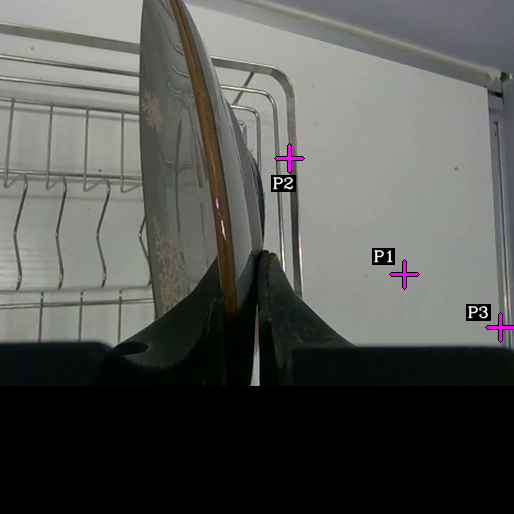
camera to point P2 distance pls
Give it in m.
0.374 m
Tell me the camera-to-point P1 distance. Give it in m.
0.509 m
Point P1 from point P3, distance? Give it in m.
0.169 m
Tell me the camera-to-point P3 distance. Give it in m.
0.553 m
